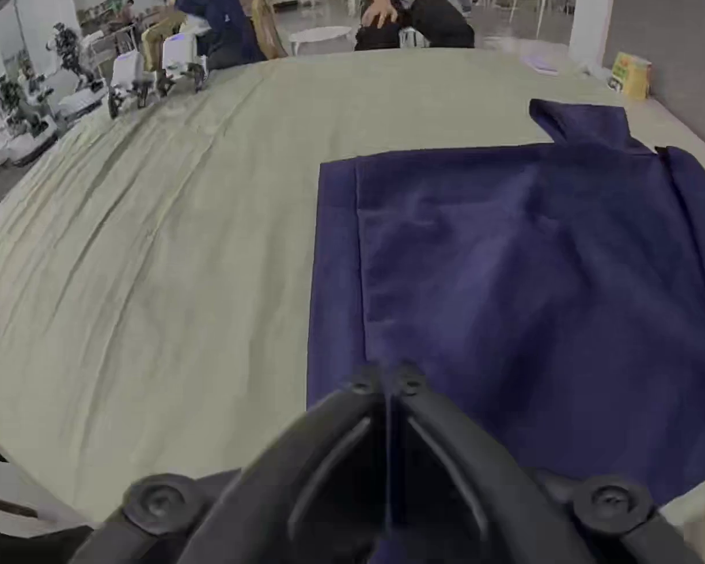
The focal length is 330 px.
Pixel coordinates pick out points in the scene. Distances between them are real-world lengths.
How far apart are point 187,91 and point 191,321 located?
2.629ft

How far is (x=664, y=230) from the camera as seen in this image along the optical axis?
0.27 m

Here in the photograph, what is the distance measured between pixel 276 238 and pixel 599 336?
13.40 inches

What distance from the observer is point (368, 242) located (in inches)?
12.83

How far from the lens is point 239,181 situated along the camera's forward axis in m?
0.43

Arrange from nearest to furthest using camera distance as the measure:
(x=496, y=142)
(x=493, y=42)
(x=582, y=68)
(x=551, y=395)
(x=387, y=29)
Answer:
1. (x=551, y=395)
2. (x=496, y=142)
3. (x=582, y=68)
4. (x=387, y=29)
5. (x=493, y=42)

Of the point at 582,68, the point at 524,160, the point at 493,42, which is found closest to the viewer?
the point at 524,160

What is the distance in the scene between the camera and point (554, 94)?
54.0 cm

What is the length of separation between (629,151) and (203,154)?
0.70 metres

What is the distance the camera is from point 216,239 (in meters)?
0.37

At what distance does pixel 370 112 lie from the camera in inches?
20.55

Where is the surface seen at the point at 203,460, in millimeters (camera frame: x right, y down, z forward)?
(-120, 144, 225)

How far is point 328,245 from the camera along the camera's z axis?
0.33 metres

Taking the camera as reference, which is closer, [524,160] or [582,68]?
[524,160]

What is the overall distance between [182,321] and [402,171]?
298 mm

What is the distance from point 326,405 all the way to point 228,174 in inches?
17.41

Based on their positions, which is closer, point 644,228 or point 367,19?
point 644,228

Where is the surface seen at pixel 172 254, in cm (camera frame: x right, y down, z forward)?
(-21.7, -2.5, 36.0)

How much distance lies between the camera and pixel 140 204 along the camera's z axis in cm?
43.4

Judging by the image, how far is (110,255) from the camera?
0.37m

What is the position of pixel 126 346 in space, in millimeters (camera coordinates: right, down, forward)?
(-235, 75, 291)

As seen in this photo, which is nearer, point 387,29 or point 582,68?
point 582,68

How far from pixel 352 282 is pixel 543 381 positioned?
0.19 metres
